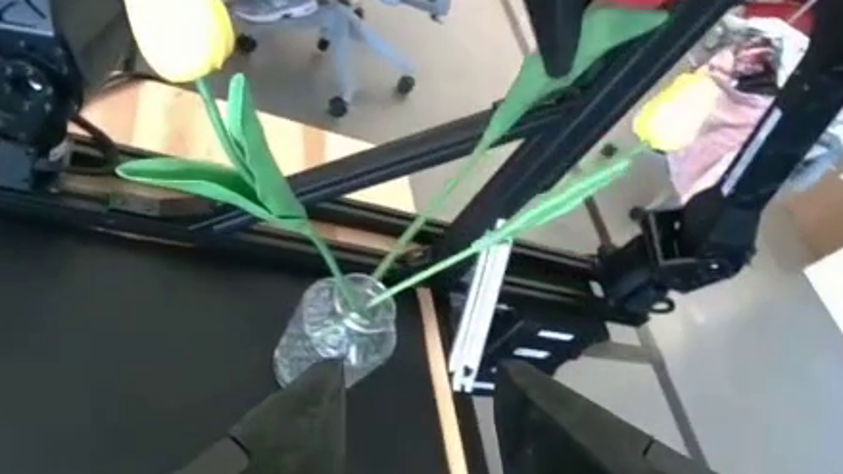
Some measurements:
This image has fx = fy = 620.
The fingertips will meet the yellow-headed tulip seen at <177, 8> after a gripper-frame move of 7.5 centimetres left, 7.1 centimetres up and 12.8 centimetres forward.
